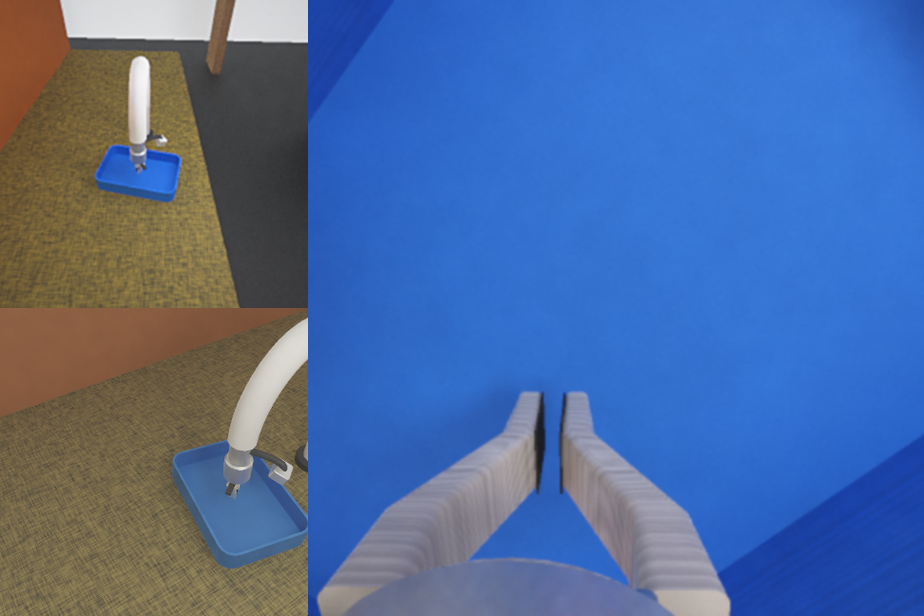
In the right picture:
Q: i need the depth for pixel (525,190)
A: 0.137 meters
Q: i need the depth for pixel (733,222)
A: 0.140 meters
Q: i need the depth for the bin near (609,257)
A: 0.144 meters
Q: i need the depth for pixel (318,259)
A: 0.143 meters
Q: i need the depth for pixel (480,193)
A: 0.137 meters
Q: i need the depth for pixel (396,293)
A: 0.147 meters
